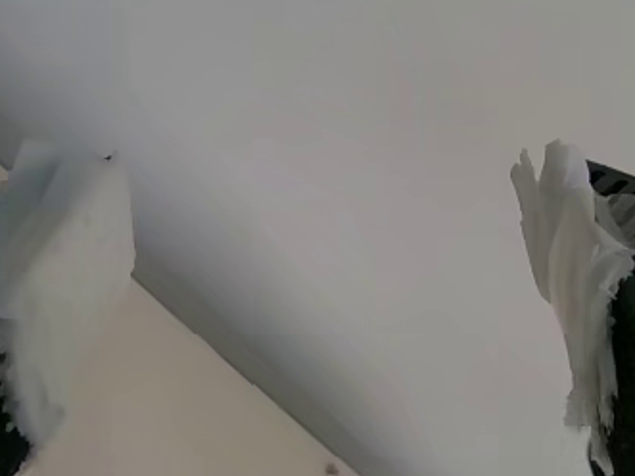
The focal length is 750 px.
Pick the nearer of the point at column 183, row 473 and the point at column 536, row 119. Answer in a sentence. Comparing the point at column 183, row 473 with the point at column 536, row 119, the nearer to the camera is the point at column 536, row 119.
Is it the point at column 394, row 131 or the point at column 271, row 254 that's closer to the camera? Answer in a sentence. Comparing the point at column 394, row 131 with the point at column 271, row 254, the nearer to the camera is the point at column 394, row 131.
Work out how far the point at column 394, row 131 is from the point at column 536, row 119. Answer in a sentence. A string stretched from the point at column 394, row 131 to the point at column 536, row 119 would measure 9.3 cm.
